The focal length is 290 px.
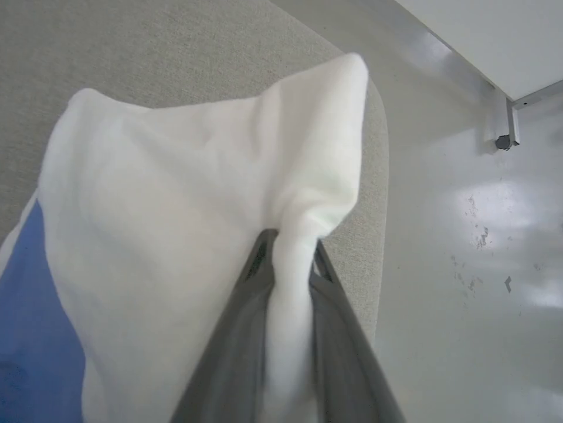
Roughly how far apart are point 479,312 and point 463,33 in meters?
0.898

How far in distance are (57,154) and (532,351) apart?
58.58 inches

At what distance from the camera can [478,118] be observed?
1129 mm

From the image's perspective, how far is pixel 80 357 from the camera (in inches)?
4.88

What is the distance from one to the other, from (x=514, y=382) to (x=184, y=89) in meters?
1.333

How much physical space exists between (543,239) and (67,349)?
1.648 m

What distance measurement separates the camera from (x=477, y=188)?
104.1 cm

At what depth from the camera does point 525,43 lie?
892 millimetres

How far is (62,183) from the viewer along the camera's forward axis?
12.3cm

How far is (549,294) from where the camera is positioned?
117.2cm

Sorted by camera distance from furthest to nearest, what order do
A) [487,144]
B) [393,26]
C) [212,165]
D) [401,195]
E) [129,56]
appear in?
[487,144], [393,26], [401,195], [129,56], [212,165]

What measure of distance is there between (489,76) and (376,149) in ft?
3.540

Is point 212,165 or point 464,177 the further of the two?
point 464,177

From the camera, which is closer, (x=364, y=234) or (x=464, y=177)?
(x=364, y=234)

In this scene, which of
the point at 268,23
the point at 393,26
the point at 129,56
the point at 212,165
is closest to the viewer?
the point at 212,165

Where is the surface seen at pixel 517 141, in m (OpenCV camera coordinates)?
(0.885, -0.263, 1.069)

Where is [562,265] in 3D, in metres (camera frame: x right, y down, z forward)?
(1.262, 0.244, 1.268)

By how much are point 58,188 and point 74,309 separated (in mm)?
54

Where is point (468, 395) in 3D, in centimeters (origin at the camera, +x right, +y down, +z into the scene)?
(55.6, 54.4, 84.1)

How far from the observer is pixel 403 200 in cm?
84.2

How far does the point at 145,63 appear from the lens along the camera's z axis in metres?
0.184

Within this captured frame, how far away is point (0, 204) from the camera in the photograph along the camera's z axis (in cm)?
13.3

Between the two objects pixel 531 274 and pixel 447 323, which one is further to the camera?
pixel 531 274
